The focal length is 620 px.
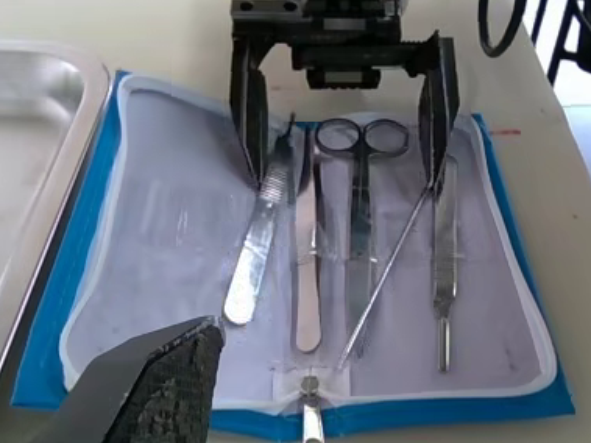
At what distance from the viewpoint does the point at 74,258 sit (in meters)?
0.226

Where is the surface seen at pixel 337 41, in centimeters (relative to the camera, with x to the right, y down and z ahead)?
(2.0, -8.3, 29.0)

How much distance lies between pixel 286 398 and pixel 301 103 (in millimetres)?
168

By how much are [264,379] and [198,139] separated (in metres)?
0.125

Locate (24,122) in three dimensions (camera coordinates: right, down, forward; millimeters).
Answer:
(-127, -46, 310)

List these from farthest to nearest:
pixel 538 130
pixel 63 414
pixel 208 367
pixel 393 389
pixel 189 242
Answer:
pixel 538 130 > pixel 189 242 > pixel 393 389 > pixel 208 367 > pixel 63 414

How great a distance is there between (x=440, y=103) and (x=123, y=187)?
0.138m

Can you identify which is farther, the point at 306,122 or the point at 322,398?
the point at 306,122

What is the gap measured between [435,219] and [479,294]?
0.042 metres

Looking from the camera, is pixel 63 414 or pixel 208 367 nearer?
pixel 63 414

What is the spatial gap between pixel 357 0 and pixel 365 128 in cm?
5.6

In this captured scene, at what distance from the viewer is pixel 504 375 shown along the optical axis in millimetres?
196

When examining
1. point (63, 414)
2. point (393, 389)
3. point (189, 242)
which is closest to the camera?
point (63, 414)

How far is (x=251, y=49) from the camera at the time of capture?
0.935ft

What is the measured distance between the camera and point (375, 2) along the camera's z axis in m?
0.278

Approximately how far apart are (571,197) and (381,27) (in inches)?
4.53

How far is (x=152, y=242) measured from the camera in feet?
0.773

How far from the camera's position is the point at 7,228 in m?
0.258

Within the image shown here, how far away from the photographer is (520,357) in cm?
20.0

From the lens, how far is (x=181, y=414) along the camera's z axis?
8.3 cm

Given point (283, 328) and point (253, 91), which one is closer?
point (283, 328)

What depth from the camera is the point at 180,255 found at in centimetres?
23.3

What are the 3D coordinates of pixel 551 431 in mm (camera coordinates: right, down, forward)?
(82, 68, 185)
